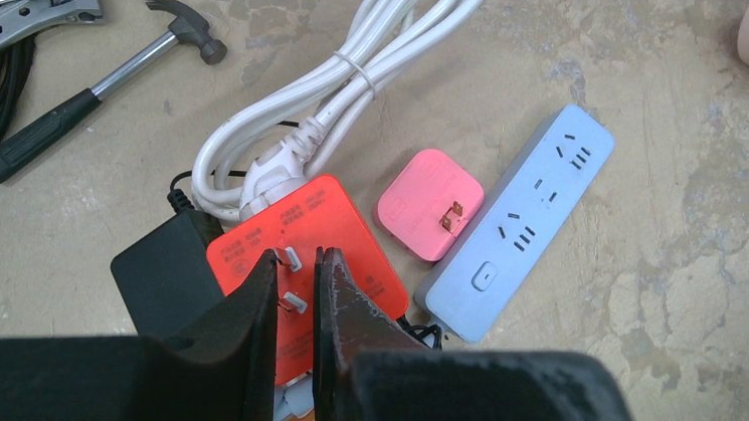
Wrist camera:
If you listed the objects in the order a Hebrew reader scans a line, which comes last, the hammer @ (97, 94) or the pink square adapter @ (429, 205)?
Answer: The hammer.
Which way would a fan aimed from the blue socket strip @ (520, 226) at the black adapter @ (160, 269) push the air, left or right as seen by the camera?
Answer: Left.
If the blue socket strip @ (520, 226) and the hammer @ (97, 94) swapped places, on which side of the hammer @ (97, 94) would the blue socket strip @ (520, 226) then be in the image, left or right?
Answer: Left.
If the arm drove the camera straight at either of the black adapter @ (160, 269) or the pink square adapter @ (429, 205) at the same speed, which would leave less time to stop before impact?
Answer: The black adapter.
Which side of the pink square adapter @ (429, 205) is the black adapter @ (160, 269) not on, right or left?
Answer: Right.
